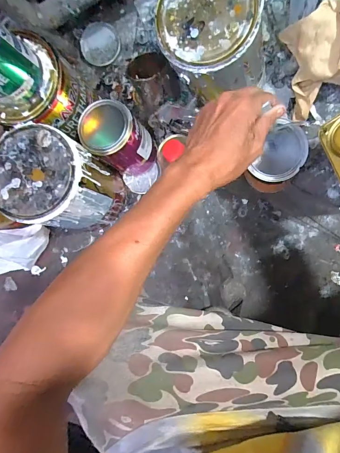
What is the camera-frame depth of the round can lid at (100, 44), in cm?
68.7
